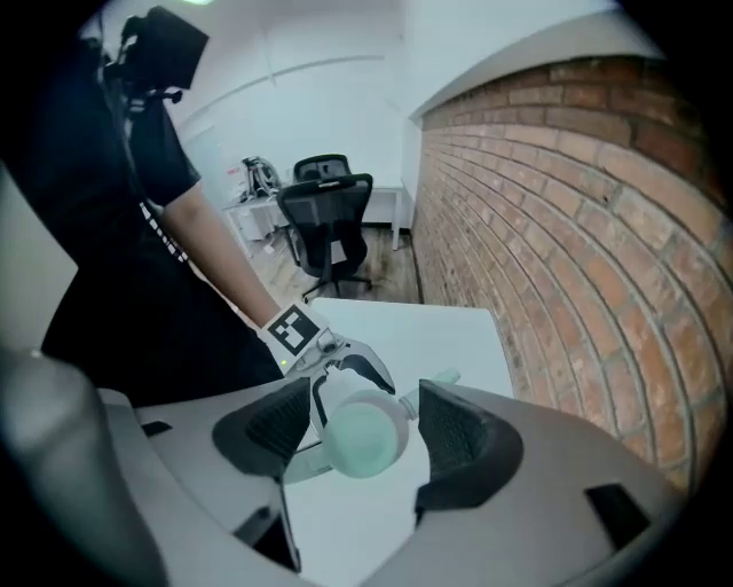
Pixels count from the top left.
Looking at the point at x=488, y=180 and the point at x=353, y=298, what sits nearer the lens is the point at x=488, y=180.
Between the point at x=336, y=339 and the point at x=353, y=373, the more distant from the lens is the point at x=353, y=373.
Of the point at x=309, y=437 and the point at x=259, y=219, the lower depth value goes to the point at x=309, y=437.
